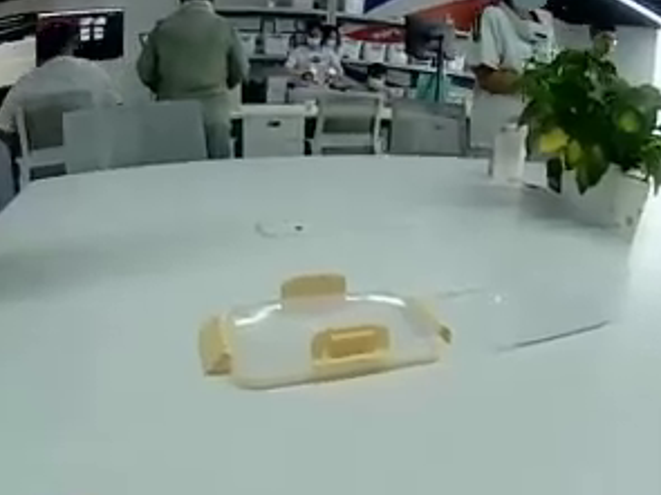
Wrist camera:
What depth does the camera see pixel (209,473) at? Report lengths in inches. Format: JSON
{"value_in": 9.6}
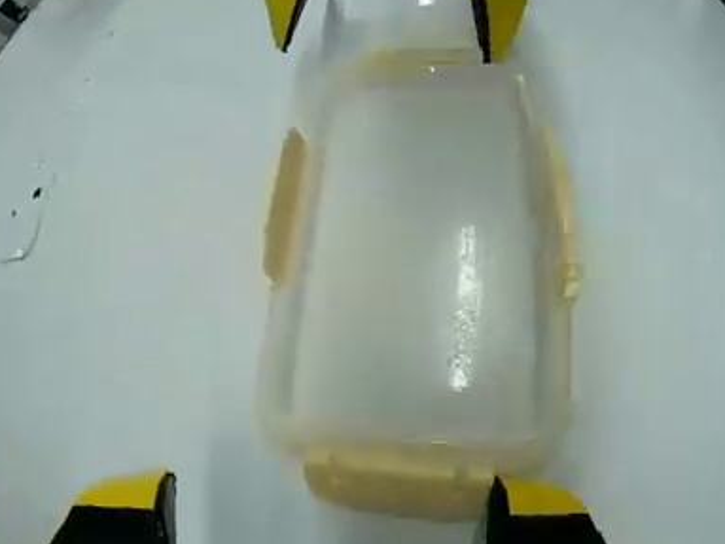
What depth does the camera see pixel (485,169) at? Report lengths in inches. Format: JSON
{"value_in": 6.3}
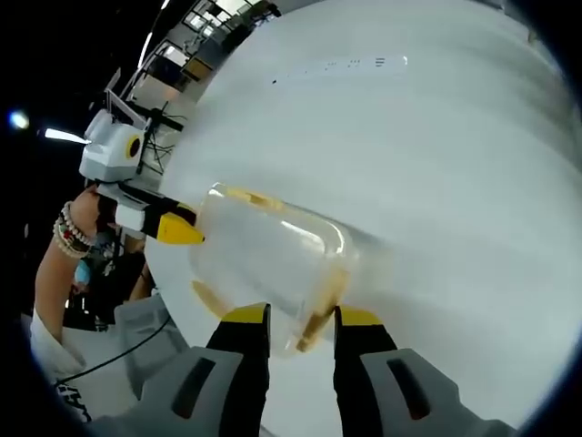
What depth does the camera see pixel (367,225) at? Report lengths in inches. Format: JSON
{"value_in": 6.8}
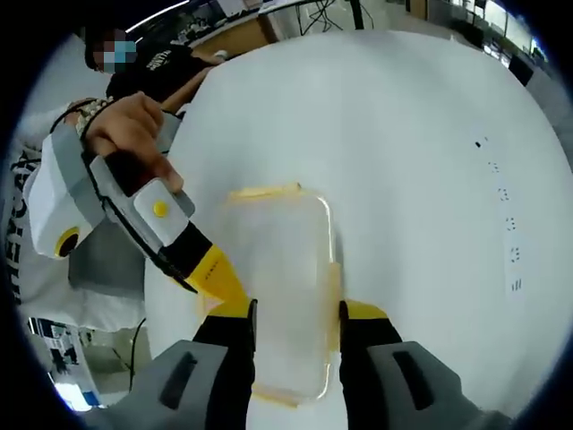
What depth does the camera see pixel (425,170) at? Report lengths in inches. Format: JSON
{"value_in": 7.2}
